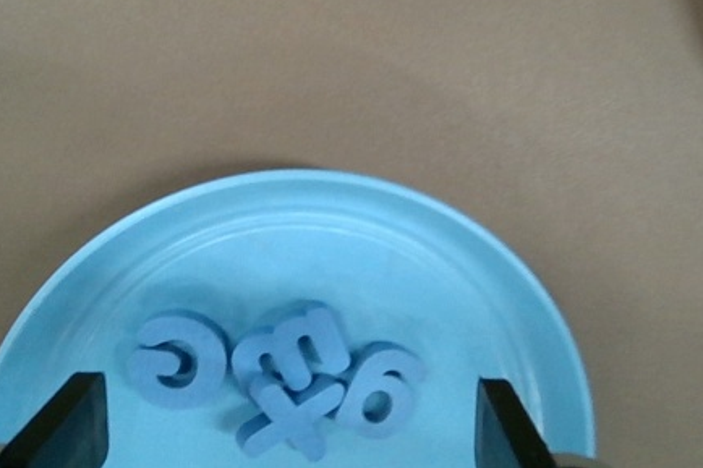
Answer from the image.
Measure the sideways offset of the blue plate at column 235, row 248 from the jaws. 2.1 centimetres to the left
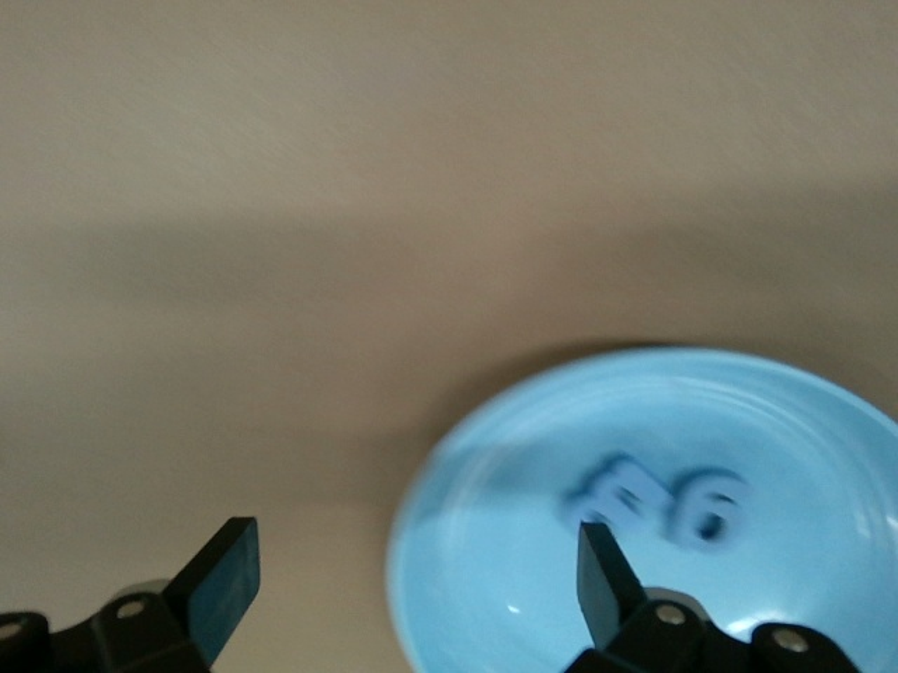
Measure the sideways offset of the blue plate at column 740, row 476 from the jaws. 11.4 centimetres to the right
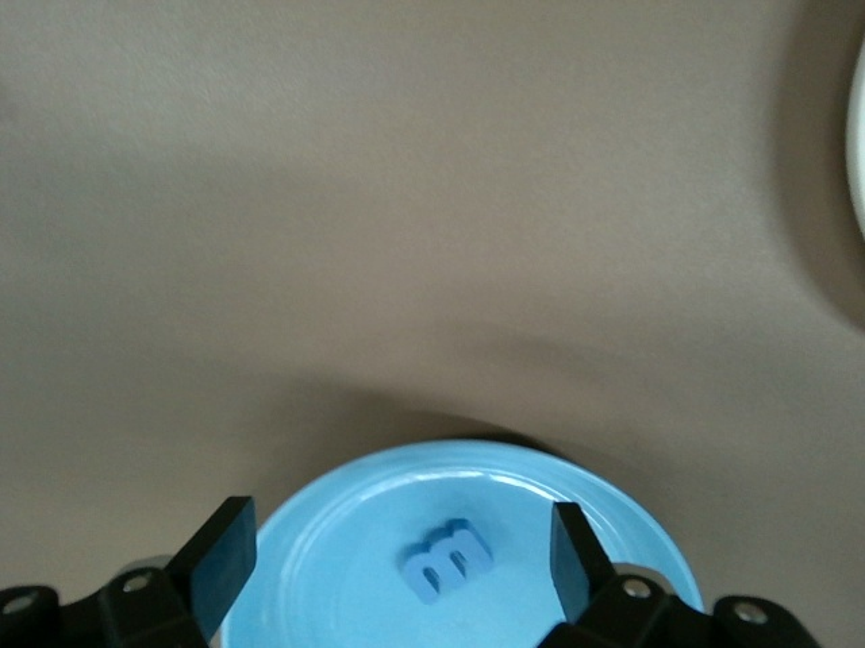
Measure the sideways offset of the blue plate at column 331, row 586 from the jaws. 3.6 centimetres to the left
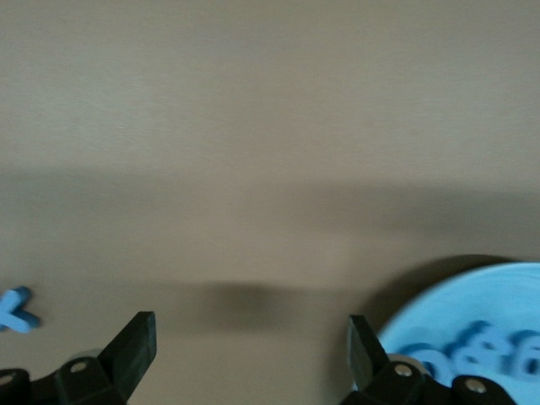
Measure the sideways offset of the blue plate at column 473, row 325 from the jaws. 14.0 centimetres to the right
